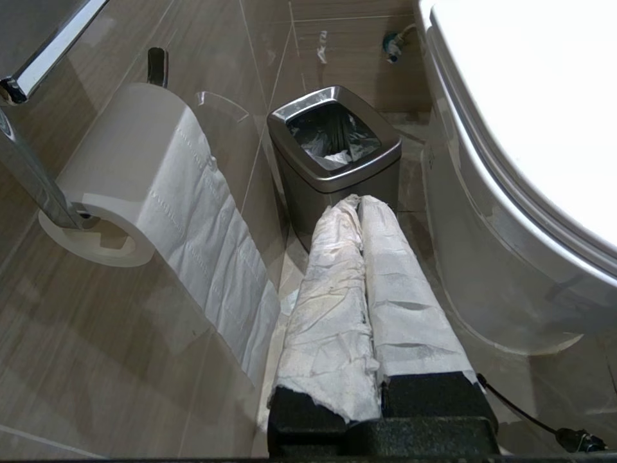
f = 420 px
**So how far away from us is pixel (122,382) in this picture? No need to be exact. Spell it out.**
thirty-six centimetres

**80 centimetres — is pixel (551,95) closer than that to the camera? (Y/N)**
Y

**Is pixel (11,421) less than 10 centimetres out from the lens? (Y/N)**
N

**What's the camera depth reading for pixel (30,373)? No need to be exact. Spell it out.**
twenty-six centimetres

